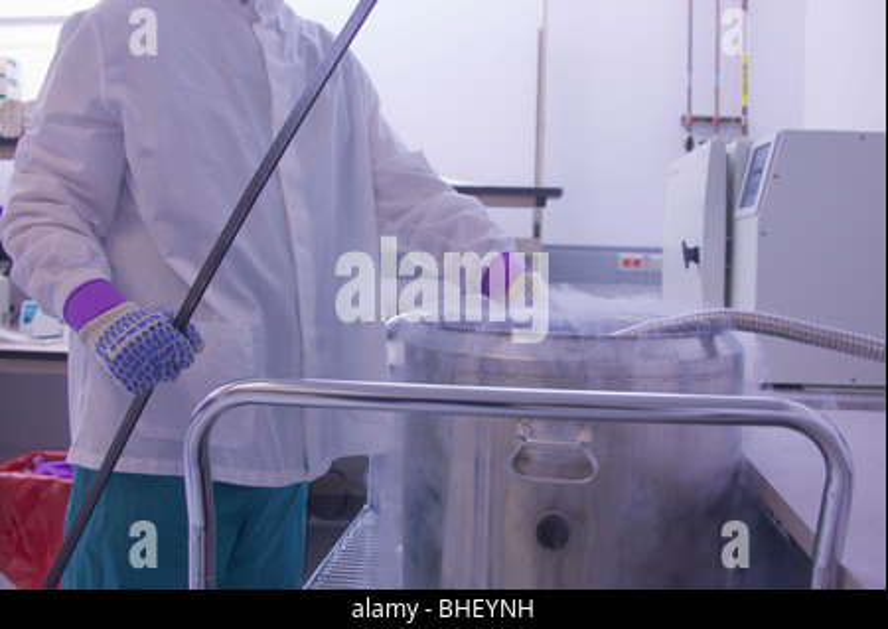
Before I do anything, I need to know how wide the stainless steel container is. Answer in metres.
0.40 metres.
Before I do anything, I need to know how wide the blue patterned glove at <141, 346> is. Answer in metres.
0.12 metres.
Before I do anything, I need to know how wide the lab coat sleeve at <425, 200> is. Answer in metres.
0.15 metres.
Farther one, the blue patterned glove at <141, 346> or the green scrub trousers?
The green scrub trousers.
